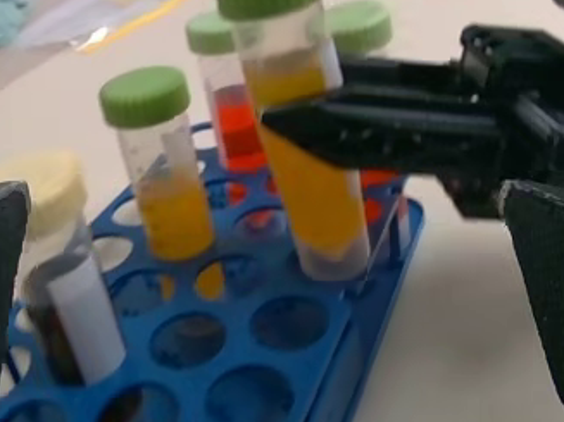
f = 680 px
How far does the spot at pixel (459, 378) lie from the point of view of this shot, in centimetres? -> roughly 27.0cm
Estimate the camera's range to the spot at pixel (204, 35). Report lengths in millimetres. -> roughly 289mm
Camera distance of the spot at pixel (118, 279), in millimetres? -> roughly 269mm
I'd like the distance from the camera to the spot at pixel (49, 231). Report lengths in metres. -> roughly 0.188m
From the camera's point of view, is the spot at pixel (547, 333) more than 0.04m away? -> yes
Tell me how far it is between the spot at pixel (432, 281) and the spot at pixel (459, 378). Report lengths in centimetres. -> roughly 5.6cm
